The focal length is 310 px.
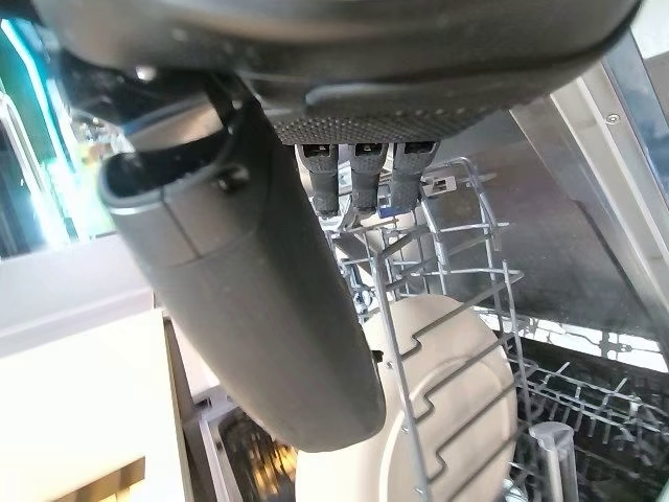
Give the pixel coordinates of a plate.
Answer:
(439, 409)

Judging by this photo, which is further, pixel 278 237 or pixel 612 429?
pixel 612 429

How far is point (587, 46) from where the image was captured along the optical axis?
47 millimetres

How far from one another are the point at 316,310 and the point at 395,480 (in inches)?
7.15

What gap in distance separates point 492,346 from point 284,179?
249 millimetres

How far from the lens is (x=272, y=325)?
0.06m

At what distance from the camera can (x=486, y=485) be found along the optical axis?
9.19 inches

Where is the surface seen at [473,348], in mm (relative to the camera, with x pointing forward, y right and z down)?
(243, 107, 66)

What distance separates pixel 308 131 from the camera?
73mm

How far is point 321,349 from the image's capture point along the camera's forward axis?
7.0 cm

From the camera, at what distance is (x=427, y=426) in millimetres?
208

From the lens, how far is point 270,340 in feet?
0.21

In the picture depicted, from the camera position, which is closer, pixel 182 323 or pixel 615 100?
pixel 182 323

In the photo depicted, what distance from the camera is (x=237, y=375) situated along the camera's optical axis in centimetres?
7.0

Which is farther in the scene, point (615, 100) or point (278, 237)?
point (615, 100)

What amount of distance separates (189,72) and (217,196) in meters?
0.02

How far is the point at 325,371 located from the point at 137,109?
61 mm

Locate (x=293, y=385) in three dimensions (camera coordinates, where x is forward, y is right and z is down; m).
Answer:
(0.072, -0.009, 0.028)
